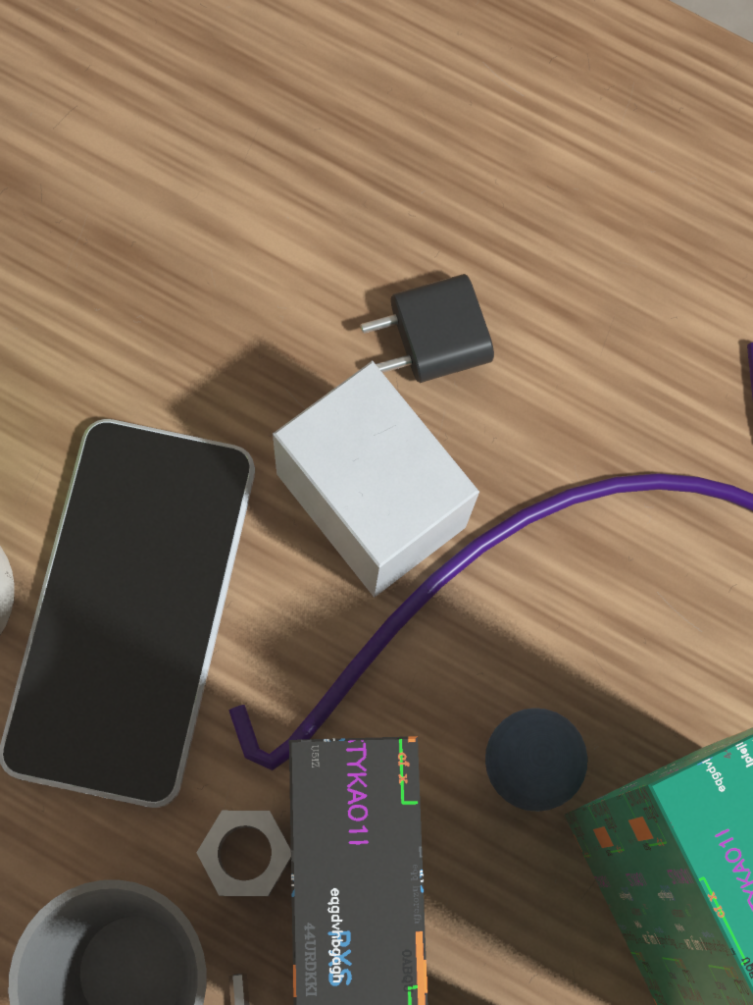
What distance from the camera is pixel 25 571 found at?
25.46 inches

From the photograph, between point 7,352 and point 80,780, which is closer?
point 80,780

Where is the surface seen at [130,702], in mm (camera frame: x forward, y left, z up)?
(627, 98, -79)

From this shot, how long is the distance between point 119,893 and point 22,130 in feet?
1.116

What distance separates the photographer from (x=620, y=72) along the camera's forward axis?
28.03 inches

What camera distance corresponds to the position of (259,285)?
681 millimetres

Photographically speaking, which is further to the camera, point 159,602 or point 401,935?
point 159,602

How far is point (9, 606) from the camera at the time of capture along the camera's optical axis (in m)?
0.632

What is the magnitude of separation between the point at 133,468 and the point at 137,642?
2.85 inches

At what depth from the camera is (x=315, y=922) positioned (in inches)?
17.54

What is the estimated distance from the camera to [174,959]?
608 millimetres

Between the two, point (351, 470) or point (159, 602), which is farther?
point (159, 602)

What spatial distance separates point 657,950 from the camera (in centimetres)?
56.3

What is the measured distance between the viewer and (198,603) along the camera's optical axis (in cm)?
63.8

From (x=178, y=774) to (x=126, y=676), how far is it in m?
0.044

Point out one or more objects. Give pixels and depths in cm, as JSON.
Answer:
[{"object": "phone", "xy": [128, 614], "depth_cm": 63.6}, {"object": "nut", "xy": [216, 842], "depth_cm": 60.6}]

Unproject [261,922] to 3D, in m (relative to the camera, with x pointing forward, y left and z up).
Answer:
(0.616, 0.045, -0.164)

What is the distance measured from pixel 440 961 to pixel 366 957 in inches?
7.11
